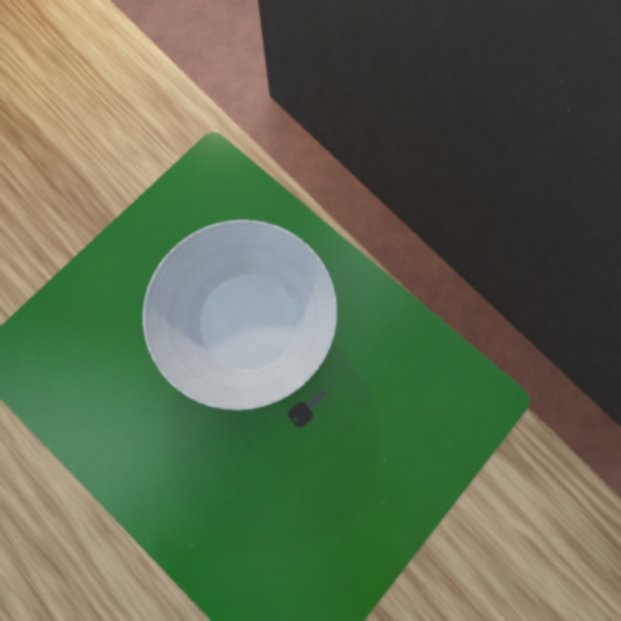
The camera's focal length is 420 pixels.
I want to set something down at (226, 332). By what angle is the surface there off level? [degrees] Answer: 0
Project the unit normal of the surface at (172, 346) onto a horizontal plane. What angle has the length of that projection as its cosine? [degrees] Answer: 34
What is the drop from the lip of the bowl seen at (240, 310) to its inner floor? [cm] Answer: 6
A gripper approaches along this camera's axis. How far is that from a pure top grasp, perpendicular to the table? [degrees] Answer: 12
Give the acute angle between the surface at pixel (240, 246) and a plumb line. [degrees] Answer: 35
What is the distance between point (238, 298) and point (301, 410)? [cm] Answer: 14
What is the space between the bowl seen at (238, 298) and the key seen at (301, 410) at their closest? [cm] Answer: 4
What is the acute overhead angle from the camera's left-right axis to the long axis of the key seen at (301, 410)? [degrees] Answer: 41
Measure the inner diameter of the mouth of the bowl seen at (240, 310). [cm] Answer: 19
